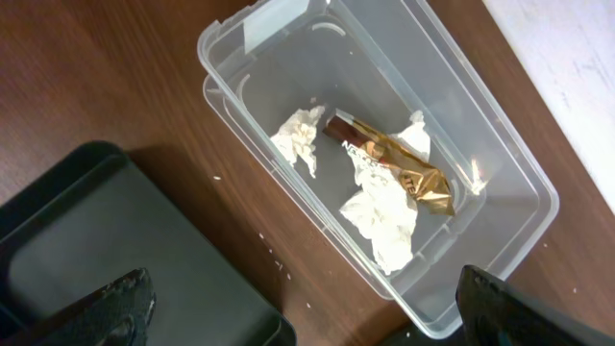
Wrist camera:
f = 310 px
Q1. Could you estimate how far the gold wrapper @ (399, 168) is from the camera? Measure in millimeters. Just the number.
A1. 326

Q2. Estimate, in the real 3D scene, the distance from pixel (519, 328) to pixel (21, 217). Measure in millimeters. Just the number.
A2. 374

Q3. Please identify which of pixel (597, 133) and pixel (243, 217) is nearest the camera.
A3. pixel (243, 217)

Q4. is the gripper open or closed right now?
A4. the gripper looks open, with its two dark fingers spread well apart at the bottom corners.

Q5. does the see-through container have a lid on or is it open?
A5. it's open, with no lid on top.

Q6. farther from camera: pixel (97, 52) or pixel (519, 328)?
A6. pixel (97, 52)

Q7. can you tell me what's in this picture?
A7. a clear plastic tub holding a shiny gold and brown wrapper and some crumpled white paper sits on a dark wood surface, with a black tray at the lower left and dark gripper fingers at the bottom edge.

